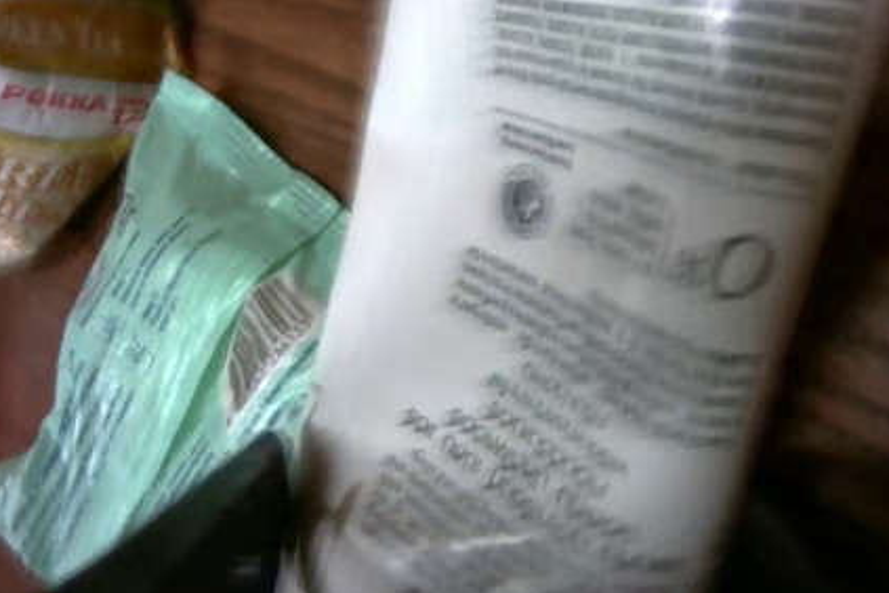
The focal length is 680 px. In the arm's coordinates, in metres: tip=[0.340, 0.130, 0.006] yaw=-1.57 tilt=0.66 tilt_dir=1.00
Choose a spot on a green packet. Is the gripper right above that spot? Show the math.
Green packet: pixel (185, 369)
Where the gripper would land: (488, 472)
Offset right in the image ≈ -0.071 m
Offset up in the image ≈ 0.002 m
Image right, in the arm's axes = (cos(yaw), sin(yaw)) = (cos(-1.57), sin(-1.57)) = (0.001, -1.000)
Image up, in the arm's axes = (-sin(yaw), cos(yaw)) = (1.000, 0.001)
Move = offset right × image right + offset up × image up = -0.071 × (0.001, -1.000) + 0.002 × (1.000, 0.001) = (0.002, 0.071) m
New position = tip + move = (0.340, 0.130) + (0.002, 0.071) = (0.342, 0.201) m
Length of the move = √(0.002² + 0.071²) = 0.071 m
Lined up (within 0.02 m)? 0.071 ≥ 0.02, so no
